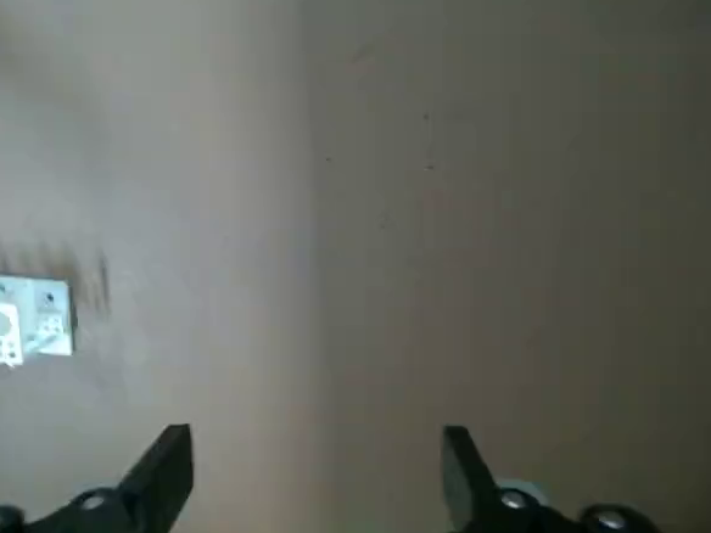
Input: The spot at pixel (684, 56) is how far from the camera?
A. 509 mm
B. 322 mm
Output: A.
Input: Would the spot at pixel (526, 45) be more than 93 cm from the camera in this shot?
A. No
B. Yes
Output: A.
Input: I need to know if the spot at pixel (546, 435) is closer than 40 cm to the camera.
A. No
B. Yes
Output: A.
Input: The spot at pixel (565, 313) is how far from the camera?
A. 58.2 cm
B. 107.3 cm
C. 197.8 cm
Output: A.
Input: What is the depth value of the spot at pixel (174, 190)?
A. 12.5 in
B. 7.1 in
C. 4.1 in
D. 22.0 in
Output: D.
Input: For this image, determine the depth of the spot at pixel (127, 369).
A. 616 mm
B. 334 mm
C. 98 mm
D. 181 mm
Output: A.
